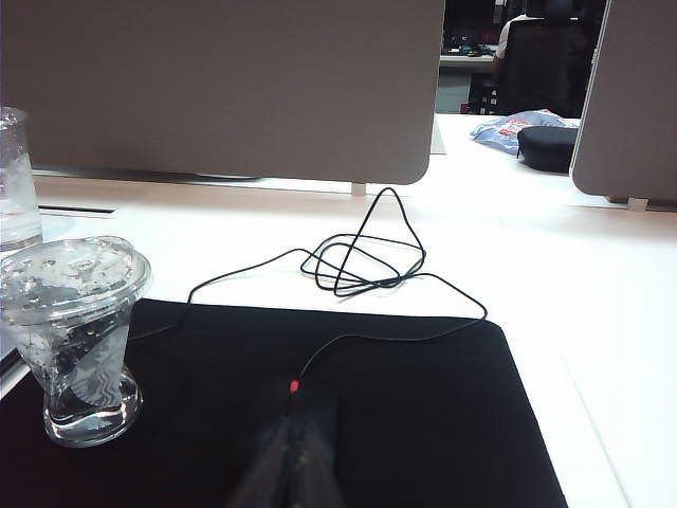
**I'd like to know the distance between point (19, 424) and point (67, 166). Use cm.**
Roughly 57.1 centimetres.

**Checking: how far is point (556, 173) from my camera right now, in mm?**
Roughly 861 millimetres.

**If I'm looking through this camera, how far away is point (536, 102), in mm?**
Roughly 2799 millimetres.

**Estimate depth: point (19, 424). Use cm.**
Roughly 30.8 centimetres.

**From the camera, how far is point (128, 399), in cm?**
Roughly 30.3 centimetres.

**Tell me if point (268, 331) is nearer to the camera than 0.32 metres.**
No.

